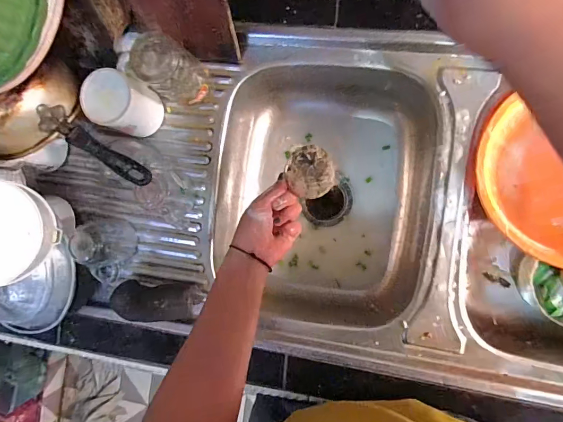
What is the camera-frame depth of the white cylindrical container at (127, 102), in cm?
56.8
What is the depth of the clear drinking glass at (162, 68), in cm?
53.6
